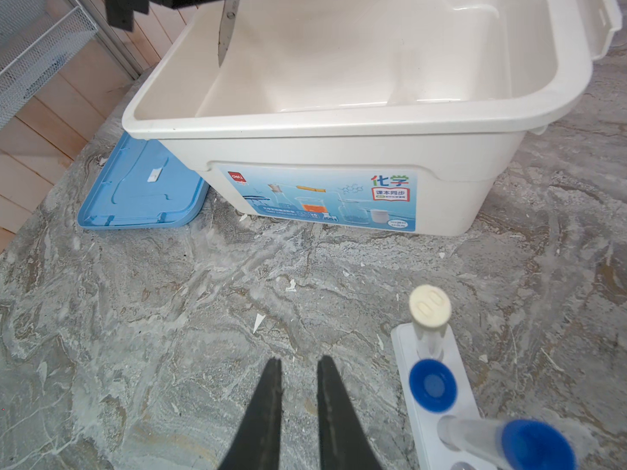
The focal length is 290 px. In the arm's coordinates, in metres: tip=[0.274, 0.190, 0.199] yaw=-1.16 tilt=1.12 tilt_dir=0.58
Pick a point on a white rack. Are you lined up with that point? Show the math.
White rack: pixel (463, 405)
Where the gripper would land if lowered straight down: (370, 404)
Error right in the image ≈ 0.065 m
Error up in the image ≈ -0.004 m
Image right, in the arm's axes = (cos(yaw), sin(yaw)) = (cos(-1.16), sin(-1.16)) = (0.399, -0.917)
Image up, in the arm's axes = (-sin(yaw), cos(yaw)) = (0.917, 0.399)
Move = error right × image right + error up × image up = 0.065 × (0.399, -0.917) + (-0.004) × (0.917, 0.399) = (0.022, -0.061) m
New position = tip + move = (0.274, 0.190) + (0.022, -0.061) = (0.296, 0.129) m
Length of the move = √(0.022² + (-0.061)²) = 0.065 m
Lined up (within 0.02 m)? 0.065 ≥ 0.02, so no
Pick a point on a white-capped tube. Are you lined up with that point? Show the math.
White-capped tube: pixel (430, 310)
Where the gripper would land if lowered straight down: (370, 404)
Error right in the image ≈ 0.049 m
Error up in the image ≈ 0.023 m
Image right, in the arm's axes = (cos(yaw), sin(yaw)) = (cos(-1.16), sin(-1.16)) = (0.399, -0.917)
Image up, in the arm's axes = (-sin(yaw), cos(yaw)) = (0.917, 0.399)
Move = error right × image right + error up × image up = 0.049 × (0.399, -0.917) + 0.023 × (0.917, 0.399) = (0.041, -0.036) m
New position = tip + move = (0.274, 0.190) + (0.041, -0.036) = (0.315, 0.154) m
Length of the move = √(0.041² + (-0.036)²) = 0.055 m
Lined up (within 0.02 m)? 0.055 ≥ 0.02, so no
